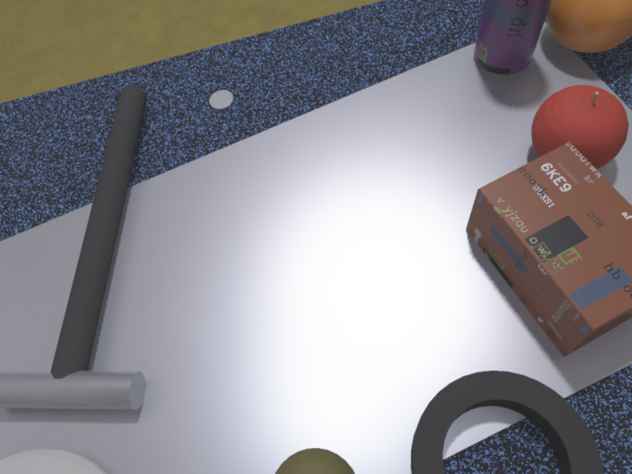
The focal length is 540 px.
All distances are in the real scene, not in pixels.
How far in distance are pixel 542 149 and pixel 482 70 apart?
4.82 inches

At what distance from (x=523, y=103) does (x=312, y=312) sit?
0.880 ft

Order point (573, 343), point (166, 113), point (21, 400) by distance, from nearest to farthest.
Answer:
point (573, 343) → point (21, 400) → point (166, 113)

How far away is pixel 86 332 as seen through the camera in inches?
15.97

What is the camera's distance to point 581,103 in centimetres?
40.3

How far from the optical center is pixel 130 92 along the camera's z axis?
1.664ft

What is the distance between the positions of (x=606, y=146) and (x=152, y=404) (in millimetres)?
383

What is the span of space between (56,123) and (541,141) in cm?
44.7

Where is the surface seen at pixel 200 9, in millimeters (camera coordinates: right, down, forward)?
(-325, -641, 1525)

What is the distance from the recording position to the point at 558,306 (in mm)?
354

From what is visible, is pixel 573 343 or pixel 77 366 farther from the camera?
pixel 77 366

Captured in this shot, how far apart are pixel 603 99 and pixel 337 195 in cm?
21.5

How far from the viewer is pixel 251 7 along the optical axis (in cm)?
150.7

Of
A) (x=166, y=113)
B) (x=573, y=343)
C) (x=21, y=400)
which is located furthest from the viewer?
(x=166, y=113)

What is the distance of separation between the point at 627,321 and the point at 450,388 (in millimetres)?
144

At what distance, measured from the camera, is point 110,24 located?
1.535 metres

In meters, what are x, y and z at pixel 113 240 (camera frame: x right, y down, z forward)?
(-0.167, 0.003, 0.447)

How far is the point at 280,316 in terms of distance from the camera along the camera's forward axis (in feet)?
1.368

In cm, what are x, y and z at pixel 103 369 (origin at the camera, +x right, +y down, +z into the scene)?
(-16.2, 10.0, 41.2)

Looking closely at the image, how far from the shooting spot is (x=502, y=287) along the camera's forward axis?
410 millimetres

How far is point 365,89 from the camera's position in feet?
1.681

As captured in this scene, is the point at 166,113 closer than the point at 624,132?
No
